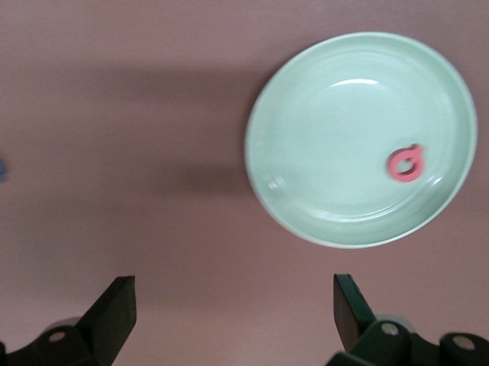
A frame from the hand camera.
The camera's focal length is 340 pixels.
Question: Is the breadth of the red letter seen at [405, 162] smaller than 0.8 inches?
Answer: no

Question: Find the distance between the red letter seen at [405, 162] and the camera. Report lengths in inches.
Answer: 12.6

